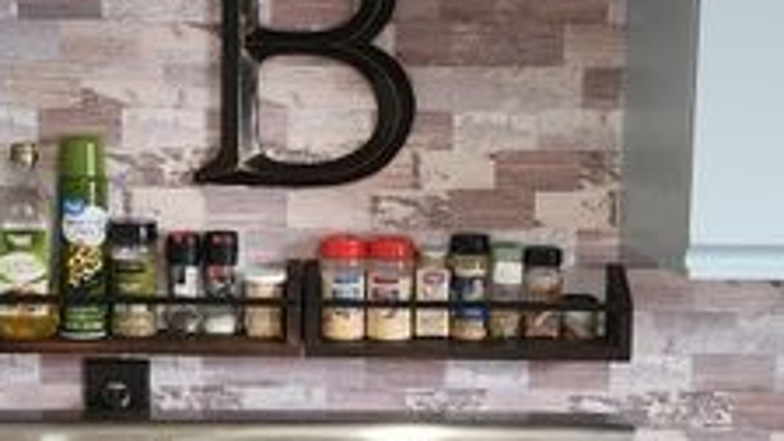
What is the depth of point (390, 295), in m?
1.663
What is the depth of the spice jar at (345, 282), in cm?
166.6
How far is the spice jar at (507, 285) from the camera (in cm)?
169.1
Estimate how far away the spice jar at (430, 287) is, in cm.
168.0
